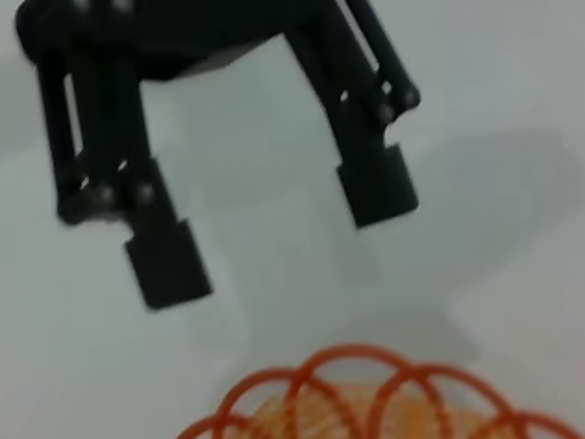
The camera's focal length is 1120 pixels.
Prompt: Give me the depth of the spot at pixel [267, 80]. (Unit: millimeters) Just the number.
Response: 516

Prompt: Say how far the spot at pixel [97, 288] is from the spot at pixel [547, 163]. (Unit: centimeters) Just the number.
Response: 19.6

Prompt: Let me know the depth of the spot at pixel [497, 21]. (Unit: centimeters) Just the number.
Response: 55.7

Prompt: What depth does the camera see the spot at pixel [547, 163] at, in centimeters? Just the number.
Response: 48.0

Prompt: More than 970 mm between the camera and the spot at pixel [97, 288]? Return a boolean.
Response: false

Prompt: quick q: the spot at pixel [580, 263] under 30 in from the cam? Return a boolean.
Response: true

